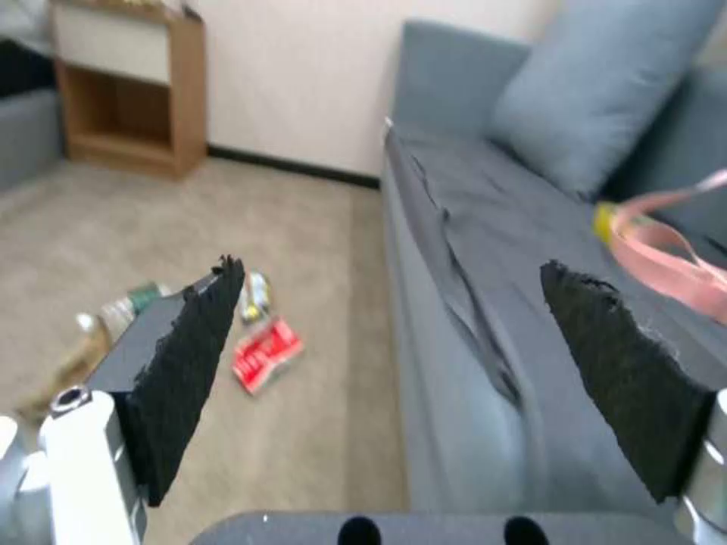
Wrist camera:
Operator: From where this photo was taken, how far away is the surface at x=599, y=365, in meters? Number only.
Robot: 0.099
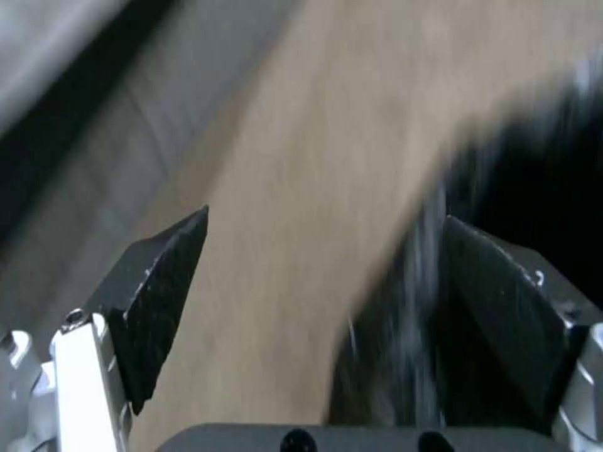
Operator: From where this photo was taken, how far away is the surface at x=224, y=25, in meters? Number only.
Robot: 0.590
